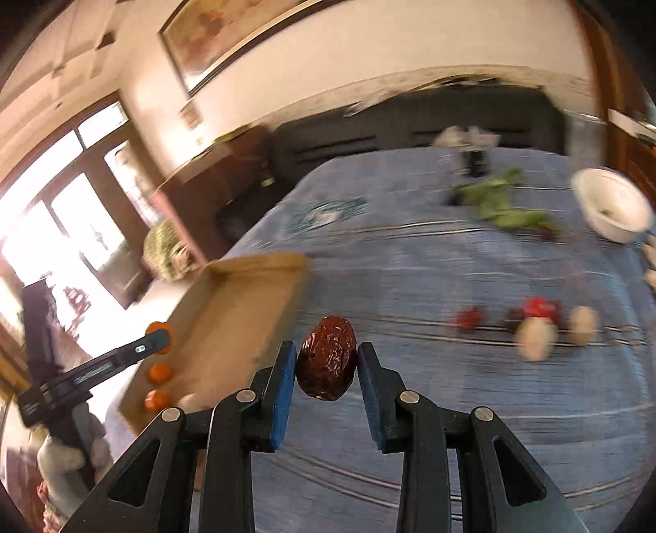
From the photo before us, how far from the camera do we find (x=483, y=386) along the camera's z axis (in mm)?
167

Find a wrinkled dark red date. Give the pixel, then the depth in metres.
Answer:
(326,357), 0.106 metres

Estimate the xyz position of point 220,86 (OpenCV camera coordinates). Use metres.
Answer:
(-0.880, -1.669, 1.517)

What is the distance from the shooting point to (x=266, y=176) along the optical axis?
5.284 feet

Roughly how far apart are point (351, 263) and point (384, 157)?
404 mm

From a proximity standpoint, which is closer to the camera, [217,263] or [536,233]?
[536,233]

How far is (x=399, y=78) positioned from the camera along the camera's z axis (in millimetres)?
1037

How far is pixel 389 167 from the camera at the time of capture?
0.53m

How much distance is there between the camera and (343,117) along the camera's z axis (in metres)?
1.20

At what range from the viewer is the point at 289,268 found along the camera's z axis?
350mm

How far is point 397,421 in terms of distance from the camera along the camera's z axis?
6.6 centimetres

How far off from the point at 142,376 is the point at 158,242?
6.811 feet

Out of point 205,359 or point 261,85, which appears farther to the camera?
point 261,85

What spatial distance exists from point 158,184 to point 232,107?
179.5cm

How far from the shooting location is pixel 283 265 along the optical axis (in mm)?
352

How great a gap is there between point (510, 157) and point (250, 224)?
132.7cm

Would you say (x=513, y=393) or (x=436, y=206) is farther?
(x=436, y=206)

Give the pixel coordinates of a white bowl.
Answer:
(616, 210)

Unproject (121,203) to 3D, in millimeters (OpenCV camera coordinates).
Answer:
(-2509, -997, 2263)
